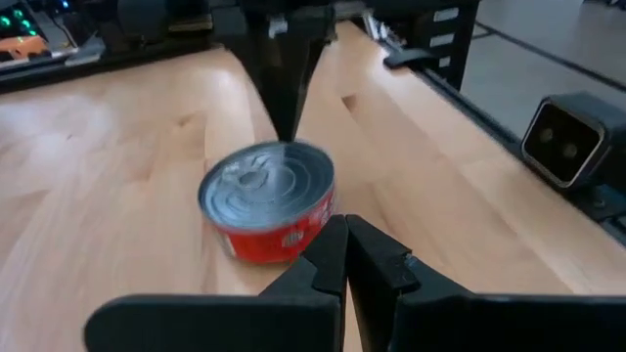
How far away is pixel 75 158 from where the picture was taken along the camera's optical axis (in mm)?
312

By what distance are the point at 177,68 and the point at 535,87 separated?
2094 millimetres

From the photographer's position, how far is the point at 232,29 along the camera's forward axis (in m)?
0.186

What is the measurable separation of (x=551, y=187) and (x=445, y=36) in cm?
46.5

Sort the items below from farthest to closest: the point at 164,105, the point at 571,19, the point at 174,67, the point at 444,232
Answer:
the point at 571,19 → the point at 174,67 → the point at 164,105 → the point at 444,232

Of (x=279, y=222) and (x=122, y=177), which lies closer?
(x=279, y=222)

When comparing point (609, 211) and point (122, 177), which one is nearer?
point (609, 211)

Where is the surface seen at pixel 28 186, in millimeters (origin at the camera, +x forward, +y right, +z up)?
(286, -262, -6)

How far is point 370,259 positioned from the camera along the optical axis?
7.5cm

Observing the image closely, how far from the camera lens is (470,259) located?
17.7cm

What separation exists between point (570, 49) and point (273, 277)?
9.331 feet

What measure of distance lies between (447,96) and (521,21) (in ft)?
10.353

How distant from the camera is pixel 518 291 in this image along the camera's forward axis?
0.161 metres

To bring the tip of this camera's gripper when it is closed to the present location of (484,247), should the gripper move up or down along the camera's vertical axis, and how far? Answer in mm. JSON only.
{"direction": "down", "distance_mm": 20}

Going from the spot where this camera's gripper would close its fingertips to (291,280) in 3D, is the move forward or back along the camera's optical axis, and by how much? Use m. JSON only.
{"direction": "back", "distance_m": 0.046}

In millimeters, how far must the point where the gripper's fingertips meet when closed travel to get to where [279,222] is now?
66

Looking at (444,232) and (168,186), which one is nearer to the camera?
(444,232)

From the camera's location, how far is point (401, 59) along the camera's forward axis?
1.221 feet

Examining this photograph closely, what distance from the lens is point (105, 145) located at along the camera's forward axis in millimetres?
325

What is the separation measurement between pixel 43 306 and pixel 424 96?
0.342m

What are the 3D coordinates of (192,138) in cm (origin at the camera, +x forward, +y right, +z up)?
(31.2, -12.2, 4.1)

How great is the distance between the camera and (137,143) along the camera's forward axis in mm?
320

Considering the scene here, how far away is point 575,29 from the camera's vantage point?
2416 mm

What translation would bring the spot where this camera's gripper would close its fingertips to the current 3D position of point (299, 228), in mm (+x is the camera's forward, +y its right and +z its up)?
(64, -19, -8)

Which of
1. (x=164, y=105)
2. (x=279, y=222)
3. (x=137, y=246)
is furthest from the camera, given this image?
(x=164, y=105)

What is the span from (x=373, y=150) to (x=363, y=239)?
0.604 feet

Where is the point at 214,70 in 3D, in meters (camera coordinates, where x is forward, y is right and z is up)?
(0.435, -0.139, 0.150)
